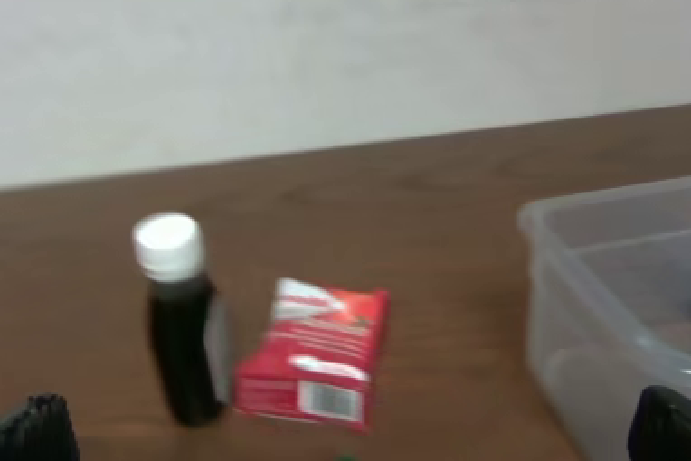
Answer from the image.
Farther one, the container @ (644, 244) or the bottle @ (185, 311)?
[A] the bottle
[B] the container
[B]

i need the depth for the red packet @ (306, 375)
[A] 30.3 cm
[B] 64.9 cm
[A]

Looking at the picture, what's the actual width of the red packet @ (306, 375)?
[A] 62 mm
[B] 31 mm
[A]

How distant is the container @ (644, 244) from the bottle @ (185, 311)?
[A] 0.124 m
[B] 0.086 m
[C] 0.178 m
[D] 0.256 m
[D]

